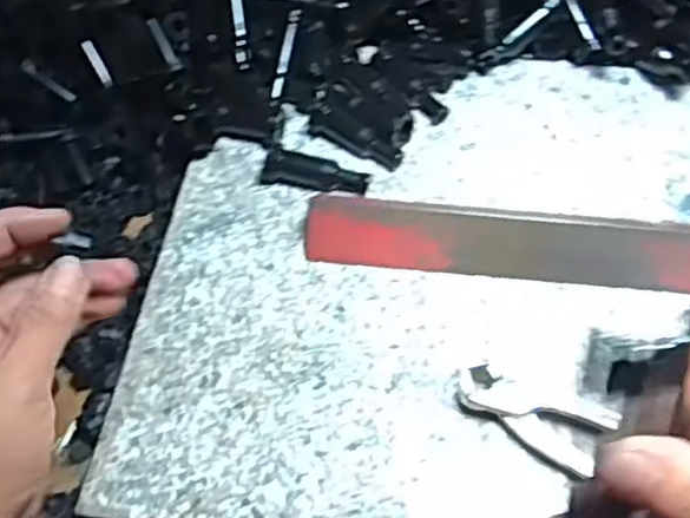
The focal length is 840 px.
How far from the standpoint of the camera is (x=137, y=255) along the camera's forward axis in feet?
1.658

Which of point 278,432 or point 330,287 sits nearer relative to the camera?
point 278,432

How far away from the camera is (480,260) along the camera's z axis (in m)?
0.488

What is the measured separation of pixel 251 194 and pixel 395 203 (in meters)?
0.095

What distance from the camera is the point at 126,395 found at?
45.1 cm

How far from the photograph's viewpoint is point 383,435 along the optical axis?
432 mm

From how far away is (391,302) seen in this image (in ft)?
1.569

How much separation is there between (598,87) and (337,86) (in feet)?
0.588

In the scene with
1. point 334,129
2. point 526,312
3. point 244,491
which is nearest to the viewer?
point 244,491

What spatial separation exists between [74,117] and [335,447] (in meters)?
0.289

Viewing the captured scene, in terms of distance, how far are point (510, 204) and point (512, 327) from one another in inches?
3.54

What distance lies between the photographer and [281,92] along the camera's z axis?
558 millimetres

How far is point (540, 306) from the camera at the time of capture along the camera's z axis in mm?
469

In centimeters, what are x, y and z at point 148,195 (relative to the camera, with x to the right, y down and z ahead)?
(-12.9, -4.2, 55.3)

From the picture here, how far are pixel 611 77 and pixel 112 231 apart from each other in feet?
1.163

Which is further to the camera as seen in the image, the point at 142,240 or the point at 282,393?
the point at 142,240

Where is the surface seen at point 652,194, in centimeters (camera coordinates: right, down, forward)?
(19.3, -4.1, 52.2)

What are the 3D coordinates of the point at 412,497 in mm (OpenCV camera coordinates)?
(33, 118, 413)

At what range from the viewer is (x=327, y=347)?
18.25 inches

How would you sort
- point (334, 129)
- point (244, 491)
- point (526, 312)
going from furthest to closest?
point (334, 129) → point (526, 312) → point (244, 491)

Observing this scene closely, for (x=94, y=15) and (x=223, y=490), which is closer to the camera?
(x=223, y=490)

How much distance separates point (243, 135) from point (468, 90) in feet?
0.520

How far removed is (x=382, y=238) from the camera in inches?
19.58
